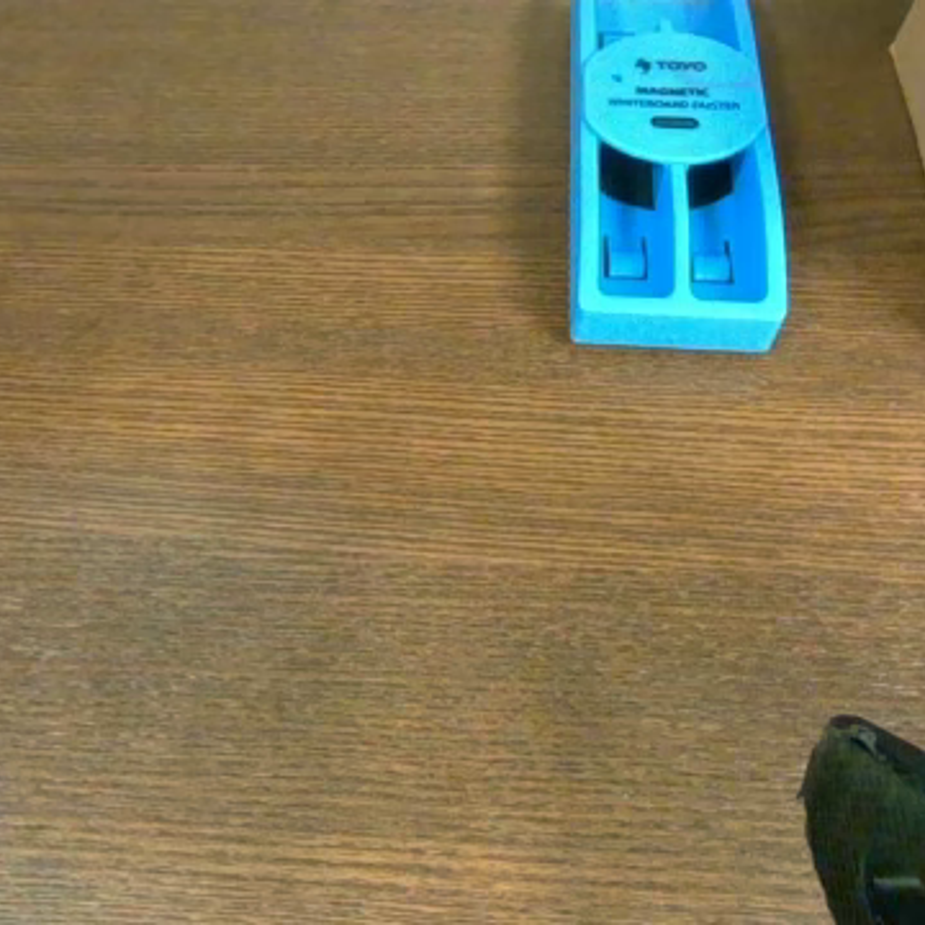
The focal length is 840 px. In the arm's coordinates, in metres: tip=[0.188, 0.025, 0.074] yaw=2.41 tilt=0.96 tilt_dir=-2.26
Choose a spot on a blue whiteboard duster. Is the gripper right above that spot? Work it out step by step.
Blue whiteboard duster: at (677, 196)
Where the gripper would land: (427, 832)
Error right in the image ~ 0.068 m
Error up in the image ~ 0.154 m
Image right, in the arm's axes = (cos(yaw), sin(yaw)) = (cos(2.41), sin(2.41)) = (-0.744, 0.668)
Image up, in the arm's axes = (-sin(yaw), cos(yaw)) = (-0.668, -0.744)
Move = error right * image right + error up * image up = 0.068 * (-0.744, 0.668) + 0.154 * (-0.668, -0.744) = (-0.153, -0.069) m
New position = tip + move = (0.188, 0.025) + (-0.153, -0.069) = (0.035, -0.044) m
Length of the move = sqrt((-0.153)**2 + (-0.069)**2) = 0.168 m
Lined up (within 0.02 m)? 0.168 >= 0.02, so no
